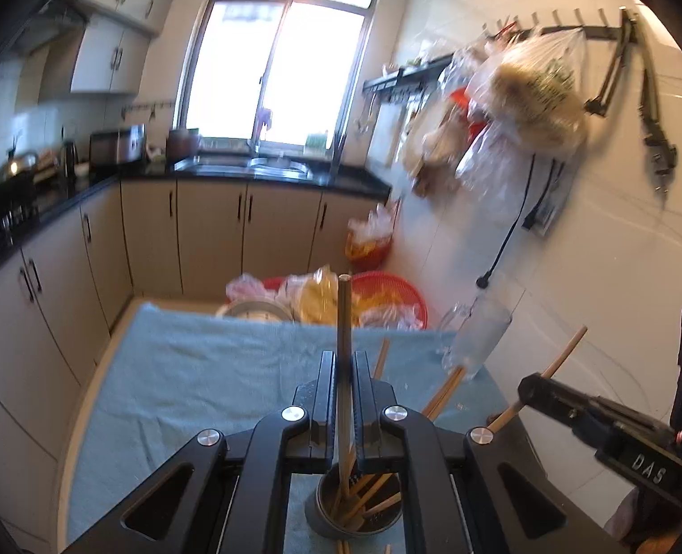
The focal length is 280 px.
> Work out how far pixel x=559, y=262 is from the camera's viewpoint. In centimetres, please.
44.7 centimetres
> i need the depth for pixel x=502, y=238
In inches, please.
24.5 inches
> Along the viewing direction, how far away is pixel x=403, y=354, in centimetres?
49.5 centimetres
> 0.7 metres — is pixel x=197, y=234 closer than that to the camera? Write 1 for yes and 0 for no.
0
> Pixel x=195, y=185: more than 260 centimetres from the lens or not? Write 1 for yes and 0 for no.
0
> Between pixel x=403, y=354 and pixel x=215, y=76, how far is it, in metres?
1.951 metres
